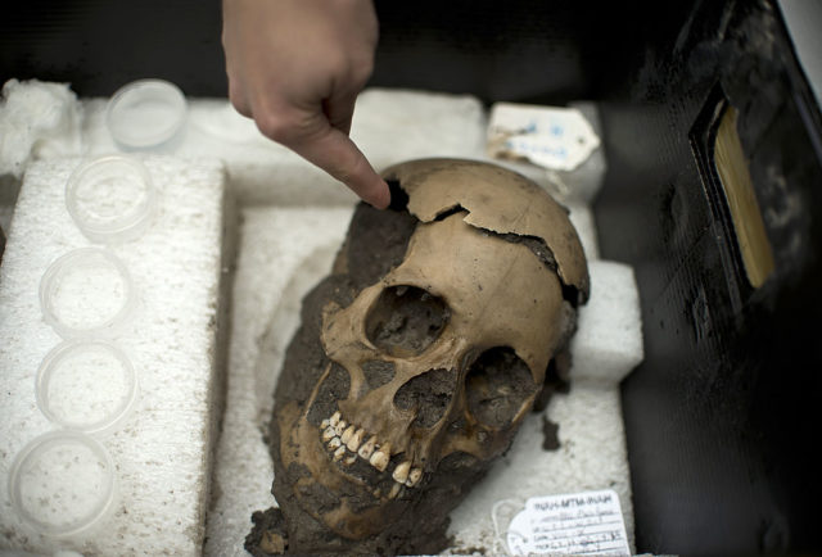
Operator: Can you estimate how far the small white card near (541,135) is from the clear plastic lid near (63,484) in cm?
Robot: ~33.2 centimeters
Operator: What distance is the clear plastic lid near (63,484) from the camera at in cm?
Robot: ~50.3 centimeters
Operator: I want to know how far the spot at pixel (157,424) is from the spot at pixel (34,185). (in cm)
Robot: ~15.0 centimeters
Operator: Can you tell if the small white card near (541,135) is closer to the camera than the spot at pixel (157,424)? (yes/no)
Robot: no
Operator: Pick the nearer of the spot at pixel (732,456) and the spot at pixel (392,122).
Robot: the spot at pixel (732,456)
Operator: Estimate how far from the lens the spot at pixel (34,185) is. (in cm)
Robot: ~55.9 centimeters
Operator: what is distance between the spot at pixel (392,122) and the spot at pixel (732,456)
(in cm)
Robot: ~28.0 centimeters
